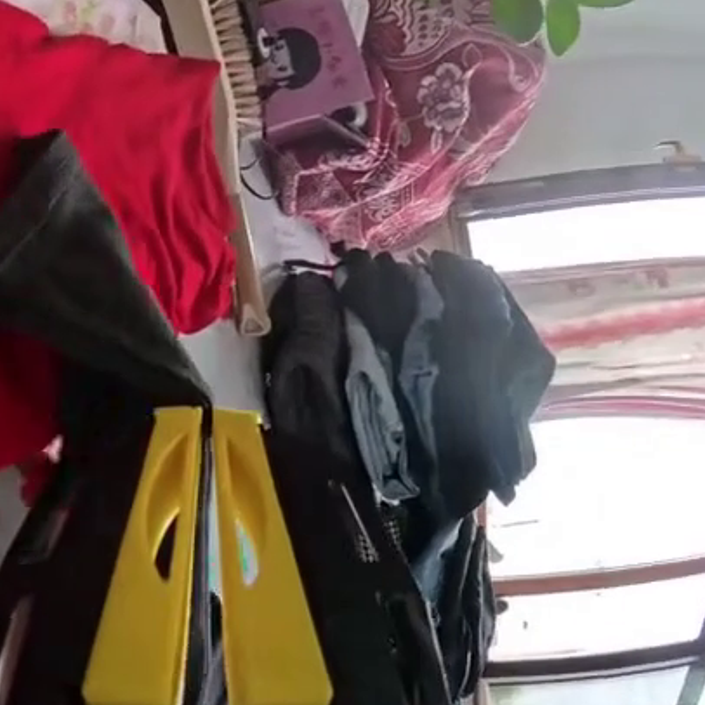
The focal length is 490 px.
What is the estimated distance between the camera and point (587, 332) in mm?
1761

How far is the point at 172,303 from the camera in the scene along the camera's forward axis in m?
0.31

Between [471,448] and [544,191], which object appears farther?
[544,191]

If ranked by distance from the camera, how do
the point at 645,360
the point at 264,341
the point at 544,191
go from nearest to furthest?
the point at 264,341 → the point at 544,191 → the point at 645,360

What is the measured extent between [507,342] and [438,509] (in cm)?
31.9

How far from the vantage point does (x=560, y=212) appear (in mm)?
1604

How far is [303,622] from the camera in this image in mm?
68

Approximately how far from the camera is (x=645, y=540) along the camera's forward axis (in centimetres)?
214.6

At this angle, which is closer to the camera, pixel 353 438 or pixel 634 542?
pixel 353 438

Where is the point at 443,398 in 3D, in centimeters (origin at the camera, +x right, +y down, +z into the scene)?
(12.9, 6.2, 69.0)

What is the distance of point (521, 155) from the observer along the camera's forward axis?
143.5 centimetres

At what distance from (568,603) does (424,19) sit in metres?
2.64

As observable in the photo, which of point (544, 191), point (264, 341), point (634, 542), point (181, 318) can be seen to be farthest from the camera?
point (634, 542)

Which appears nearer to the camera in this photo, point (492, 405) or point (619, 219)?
point (492, 405)

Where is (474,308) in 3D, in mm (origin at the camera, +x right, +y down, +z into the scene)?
(172, -63, 688)

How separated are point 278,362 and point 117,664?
0.57 meters

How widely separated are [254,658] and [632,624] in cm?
304.7

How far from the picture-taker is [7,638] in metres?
0.05

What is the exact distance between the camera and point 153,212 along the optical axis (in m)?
0.29

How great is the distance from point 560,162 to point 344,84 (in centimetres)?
97.0

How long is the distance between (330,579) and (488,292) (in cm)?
66.7

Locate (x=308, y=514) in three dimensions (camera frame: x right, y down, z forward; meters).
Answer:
(-0.008, 0.030, 0.088)

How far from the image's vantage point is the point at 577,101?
140.6 centimetres
